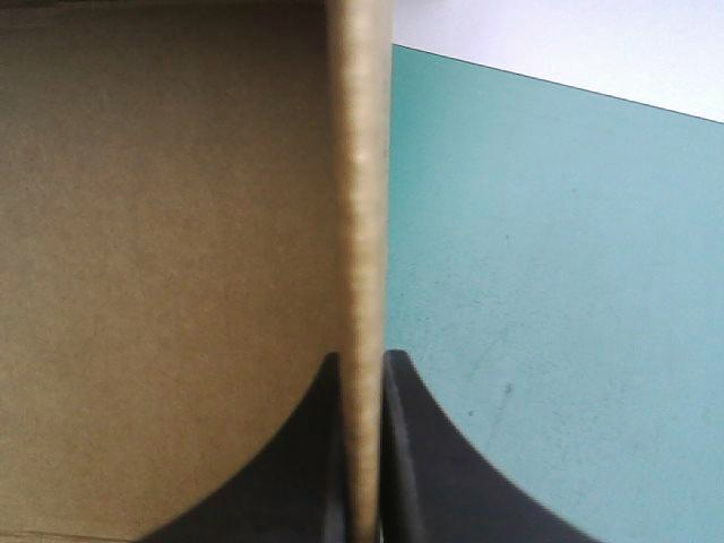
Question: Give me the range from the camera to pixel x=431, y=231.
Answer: 54.4cm.

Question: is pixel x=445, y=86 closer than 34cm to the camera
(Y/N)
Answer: N.

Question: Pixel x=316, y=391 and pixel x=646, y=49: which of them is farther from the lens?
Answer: Pixel x=646, y=49.

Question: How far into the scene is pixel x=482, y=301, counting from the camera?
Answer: 50.3cm.

